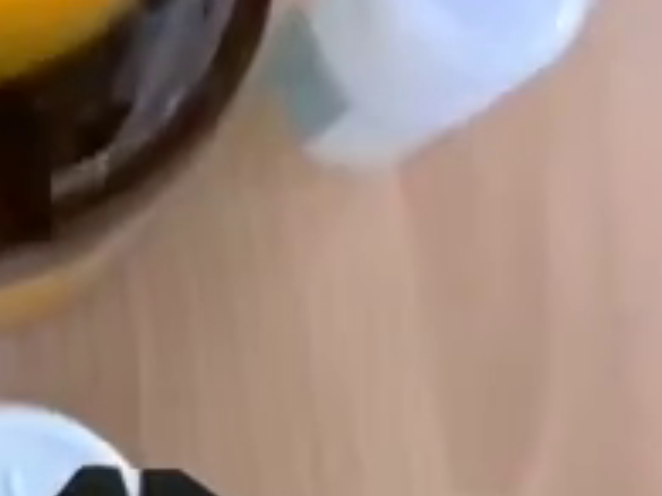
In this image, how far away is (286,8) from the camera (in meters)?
0.223

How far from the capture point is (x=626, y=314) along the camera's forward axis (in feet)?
0.755

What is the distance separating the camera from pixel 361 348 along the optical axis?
214 millimetres

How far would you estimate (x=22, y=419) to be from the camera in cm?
18.8

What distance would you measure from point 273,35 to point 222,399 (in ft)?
0.230

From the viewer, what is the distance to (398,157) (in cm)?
21.7

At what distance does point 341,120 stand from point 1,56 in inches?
4.77

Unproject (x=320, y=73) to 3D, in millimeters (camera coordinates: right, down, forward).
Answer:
(-3, -29, 194)

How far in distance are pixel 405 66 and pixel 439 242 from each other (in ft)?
0.180

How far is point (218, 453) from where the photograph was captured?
203 mm

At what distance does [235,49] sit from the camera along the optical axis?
117 millimetres

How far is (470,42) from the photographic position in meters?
0.166

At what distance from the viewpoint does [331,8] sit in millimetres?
186

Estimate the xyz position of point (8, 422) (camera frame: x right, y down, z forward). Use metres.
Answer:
(-0.056, 0.030, 0.187)

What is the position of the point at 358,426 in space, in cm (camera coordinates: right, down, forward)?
(0.4, 3.3, 21.1)
